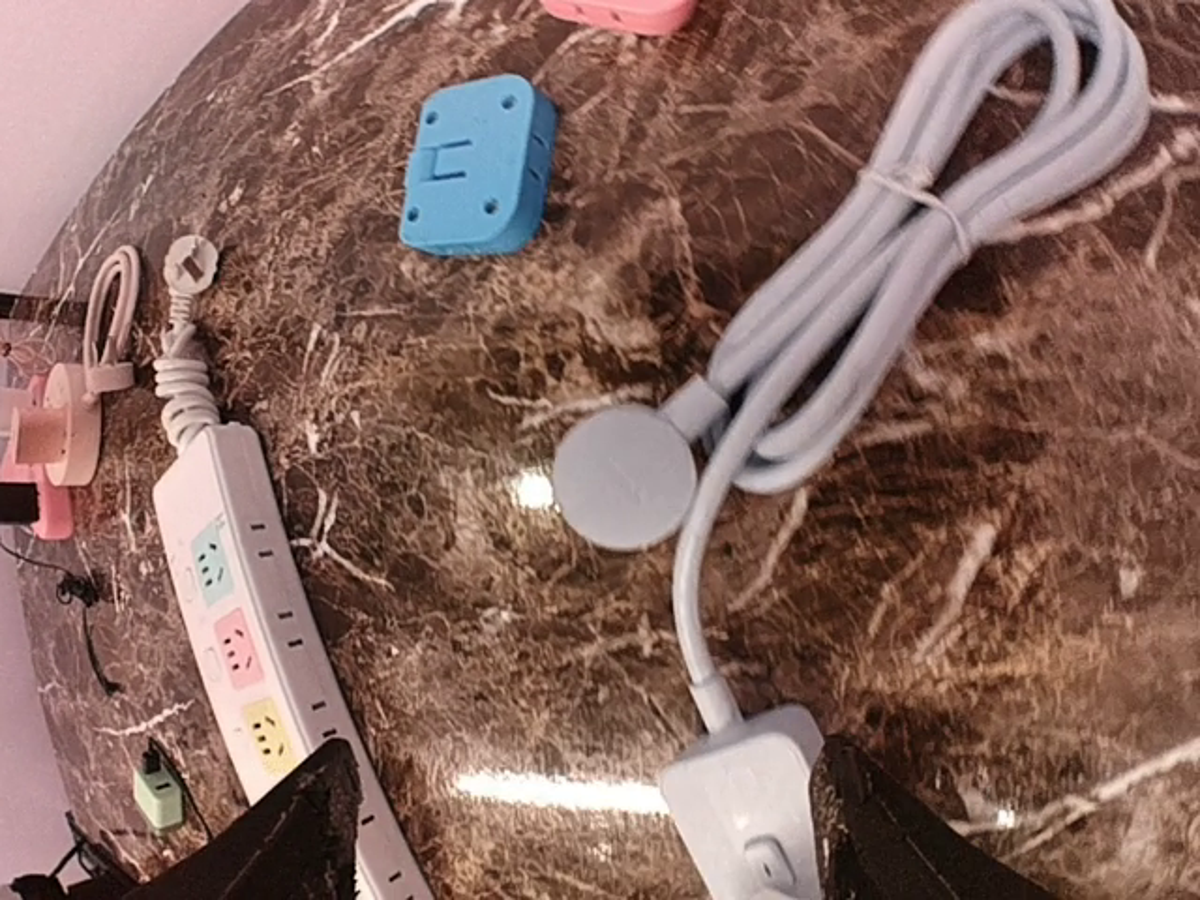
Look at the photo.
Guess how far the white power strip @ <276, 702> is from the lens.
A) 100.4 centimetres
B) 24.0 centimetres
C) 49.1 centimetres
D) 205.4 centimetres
B)
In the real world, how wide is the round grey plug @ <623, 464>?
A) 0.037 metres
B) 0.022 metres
A)
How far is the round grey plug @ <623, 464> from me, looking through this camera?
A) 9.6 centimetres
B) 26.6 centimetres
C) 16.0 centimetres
C)
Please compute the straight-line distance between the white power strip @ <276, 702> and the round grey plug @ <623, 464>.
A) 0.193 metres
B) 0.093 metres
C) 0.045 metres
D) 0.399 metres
A)
